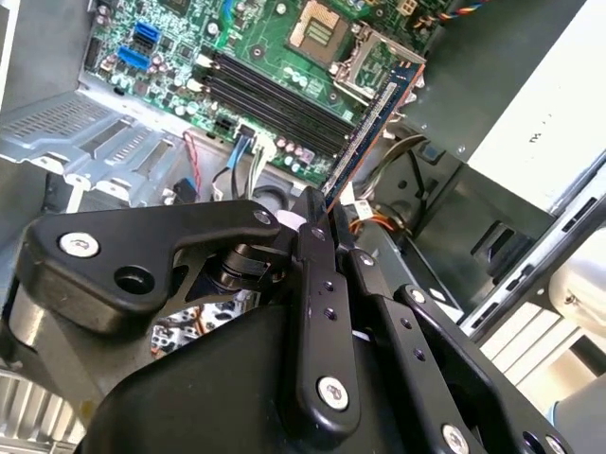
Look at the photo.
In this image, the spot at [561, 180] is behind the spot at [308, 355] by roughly 0.17 meters.
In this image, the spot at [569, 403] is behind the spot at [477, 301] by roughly 0.12 meters.
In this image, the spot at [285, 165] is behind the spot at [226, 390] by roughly 0.30 meters.
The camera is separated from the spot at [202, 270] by 0.10 meters.
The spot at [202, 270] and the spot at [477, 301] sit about 0.24 meters from each other.
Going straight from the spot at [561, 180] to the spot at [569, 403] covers 0.30 meters.
